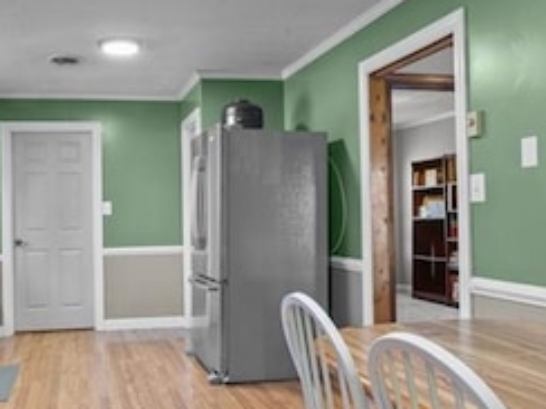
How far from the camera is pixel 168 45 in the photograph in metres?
3.94

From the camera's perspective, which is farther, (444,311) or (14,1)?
(444,311)

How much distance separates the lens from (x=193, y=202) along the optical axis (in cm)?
420

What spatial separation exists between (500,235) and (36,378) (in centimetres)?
310

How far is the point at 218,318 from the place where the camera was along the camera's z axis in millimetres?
3811

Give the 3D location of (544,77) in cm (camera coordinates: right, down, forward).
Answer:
(101, -49, 238)

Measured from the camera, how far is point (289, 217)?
155 inches

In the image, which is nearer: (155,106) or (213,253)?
(213,253)

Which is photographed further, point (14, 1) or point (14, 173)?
point (14, 173)

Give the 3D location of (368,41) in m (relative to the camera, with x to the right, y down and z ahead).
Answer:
(0.55, -1.02, 3.63)

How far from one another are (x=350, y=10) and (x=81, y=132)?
303 centimetres

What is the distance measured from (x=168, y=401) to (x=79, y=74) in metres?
2.81

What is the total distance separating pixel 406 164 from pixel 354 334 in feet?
21.8

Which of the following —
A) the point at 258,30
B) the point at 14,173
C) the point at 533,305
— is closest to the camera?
the point at 533,305

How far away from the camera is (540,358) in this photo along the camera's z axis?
1646 mm

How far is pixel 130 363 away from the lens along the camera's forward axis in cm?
425

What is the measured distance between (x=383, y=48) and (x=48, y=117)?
3.36 meters

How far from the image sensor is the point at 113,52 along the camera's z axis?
12.9 ft

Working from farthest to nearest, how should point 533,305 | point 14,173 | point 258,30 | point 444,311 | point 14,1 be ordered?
point 444,311 → point 14,173 → point 258,30 → point 14,1 → point 533,305

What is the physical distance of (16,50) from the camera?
3755mm

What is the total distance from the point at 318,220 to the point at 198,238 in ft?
2.95

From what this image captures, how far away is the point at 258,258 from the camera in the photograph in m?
3.86

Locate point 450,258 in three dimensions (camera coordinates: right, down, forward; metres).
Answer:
(2.09, 0.66, 7.40)
